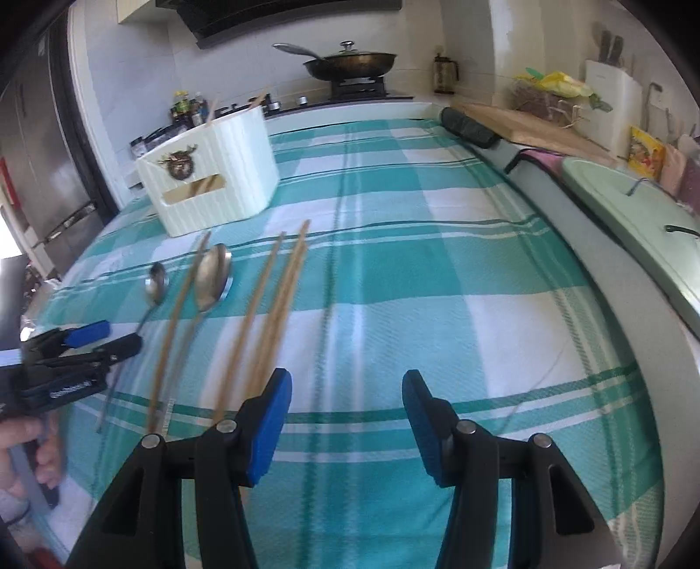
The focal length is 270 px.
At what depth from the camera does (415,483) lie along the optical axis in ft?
0.34

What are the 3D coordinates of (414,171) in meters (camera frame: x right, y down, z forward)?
(0.093, -0.178, 0.325)

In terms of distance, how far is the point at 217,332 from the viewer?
0.604 feet

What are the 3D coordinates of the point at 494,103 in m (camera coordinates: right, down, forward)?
(0.440, -0.589, 0.535)

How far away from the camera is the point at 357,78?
0.66 metres

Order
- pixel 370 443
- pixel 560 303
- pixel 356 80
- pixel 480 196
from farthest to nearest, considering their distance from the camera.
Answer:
pixel 356 80
pixel 480 196
pixel 560 303
pixel 370 443

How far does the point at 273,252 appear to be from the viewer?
23.8 cm

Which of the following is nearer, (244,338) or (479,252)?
(244,338)

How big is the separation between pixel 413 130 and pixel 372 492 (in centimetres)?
61.9

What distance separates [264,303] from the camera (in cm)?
19.7

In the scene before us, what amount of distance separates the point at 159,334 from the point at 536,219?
37.2cm

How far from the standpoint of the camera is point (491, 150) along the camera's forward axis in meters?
0.29

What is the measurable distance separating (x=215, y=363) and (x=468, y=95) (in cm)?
107.8

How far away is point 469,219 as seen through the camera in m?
0.24

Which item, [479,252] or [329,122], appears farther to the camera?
[329,122]

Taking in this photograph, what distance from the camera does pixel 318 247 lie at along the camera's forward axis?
23.5 centimetres

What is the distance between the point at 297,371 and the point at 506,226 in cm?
22.9
